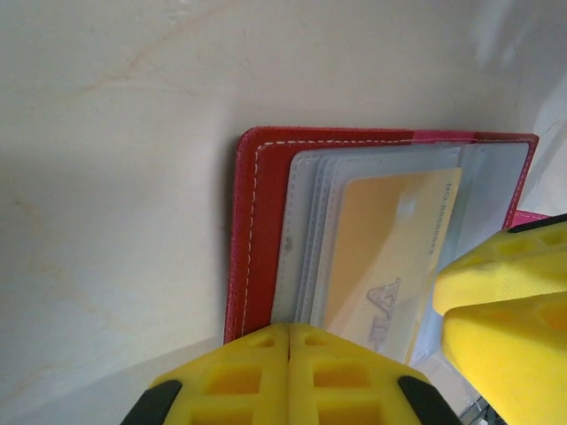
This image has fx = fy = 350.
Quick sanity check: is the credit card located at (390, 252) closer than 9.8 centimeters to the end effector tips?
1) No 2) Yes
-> 2
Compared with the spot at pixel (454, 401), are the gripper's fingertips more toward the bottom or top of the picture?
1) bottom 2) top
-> 2
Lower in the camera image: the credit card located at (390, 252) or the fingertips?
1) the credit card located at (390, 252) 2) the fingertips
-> 2
